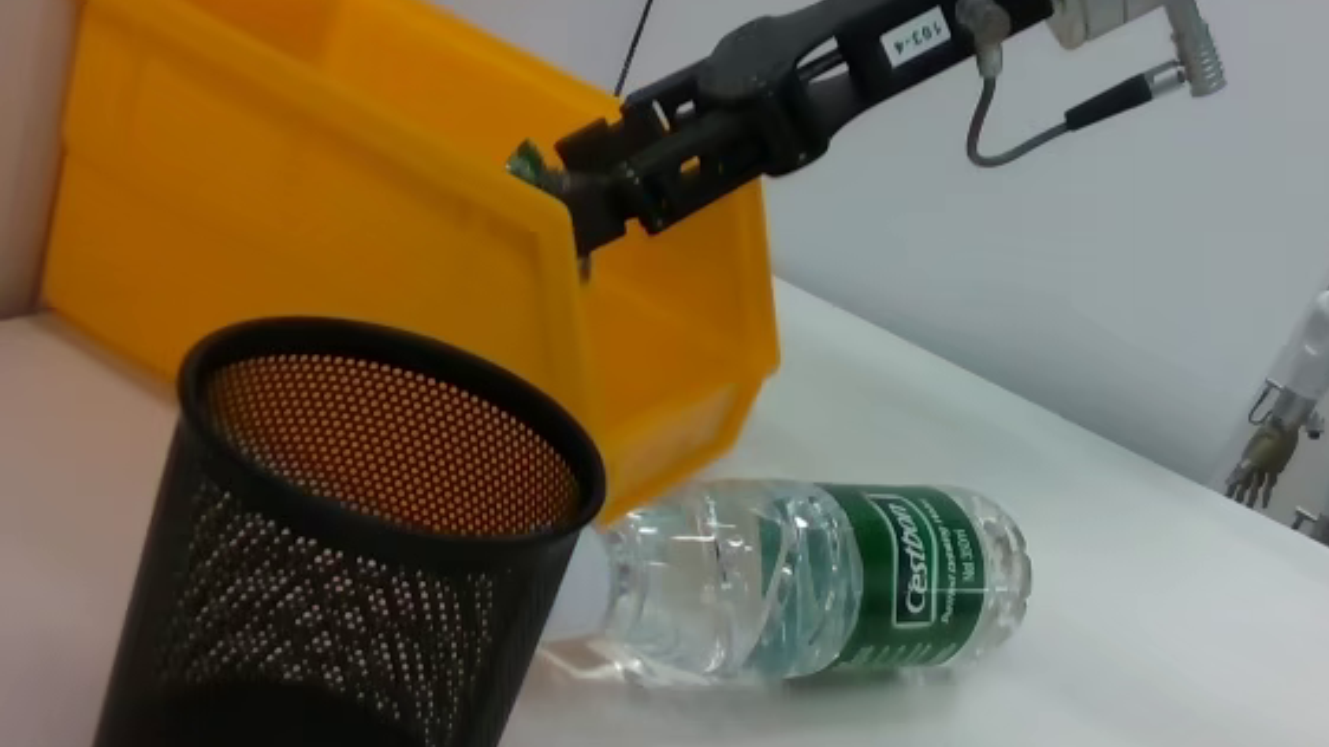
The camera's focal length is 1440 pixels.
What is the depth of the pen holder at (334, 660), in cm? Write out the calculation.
Physical size ≈ 7.7 cm
Edge pixels: (130, 599), (519, 690)
Size in the image = √((519 - 130)² + (690 - 599)²) = 400 px
Distance = focal length · physical size / size in the image = 1440 · 7.7 / 400 = 27.7 cm
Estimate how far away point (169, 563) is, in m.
0.27
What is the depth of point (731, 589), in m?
0.41
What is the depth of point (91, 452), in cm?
42.0
